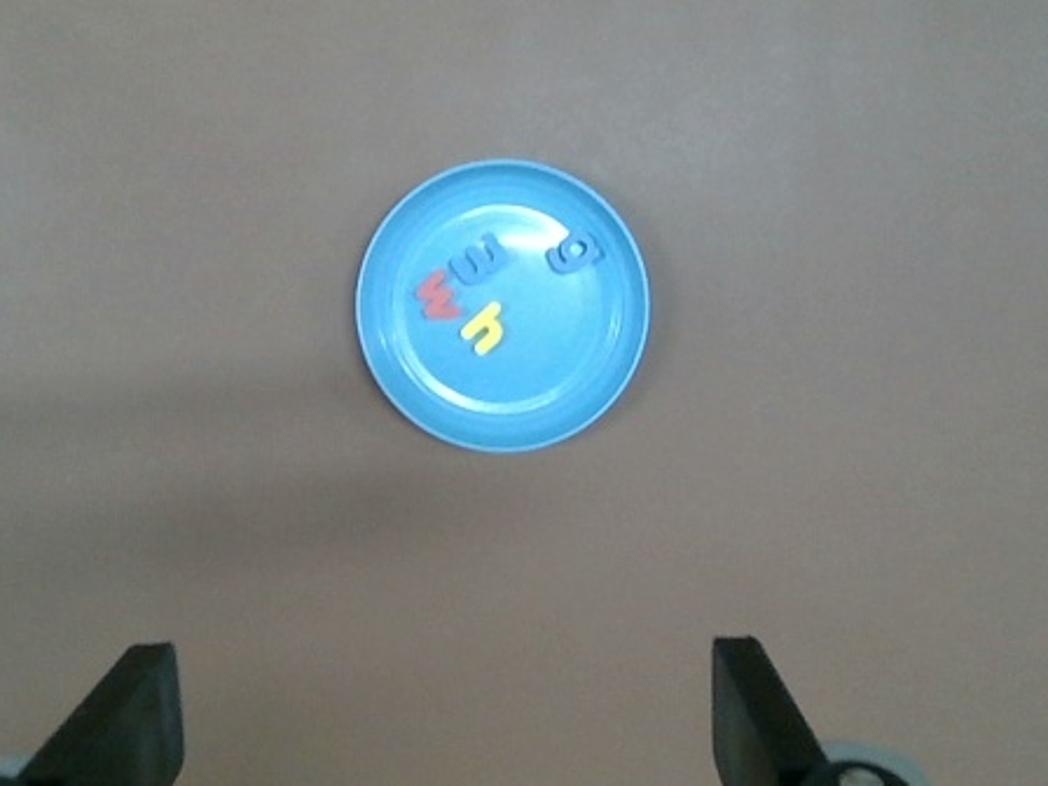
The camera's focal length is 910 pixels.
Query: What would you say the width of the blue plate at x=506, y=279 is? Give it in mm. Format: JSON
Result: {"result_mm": 197}
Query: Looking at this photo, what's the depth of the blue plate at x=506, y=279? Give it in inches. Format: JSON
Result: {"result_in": 24.6}
